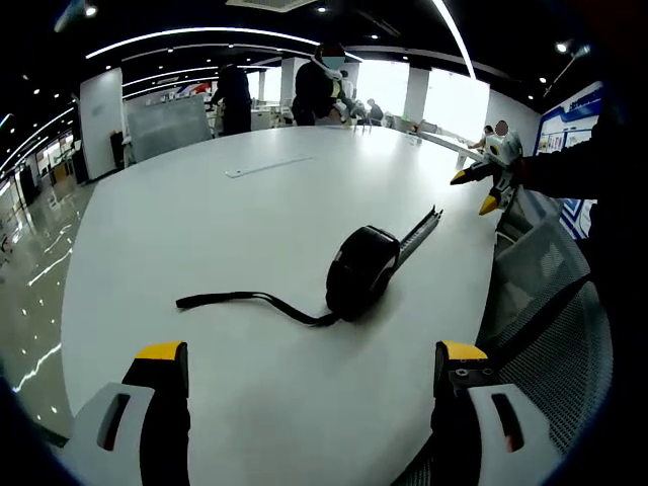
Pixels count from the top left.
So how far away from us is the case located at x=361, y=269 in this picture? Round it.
approximately 18 cm
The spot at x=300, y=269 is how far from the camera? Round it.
approximately 27 cm
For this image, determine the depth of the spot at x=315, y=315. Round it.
approximately 22 cm
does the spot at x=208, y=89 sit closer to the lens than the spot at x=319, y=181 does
no
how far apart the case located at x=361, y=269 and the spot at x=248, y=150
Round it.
approximately 70 cm
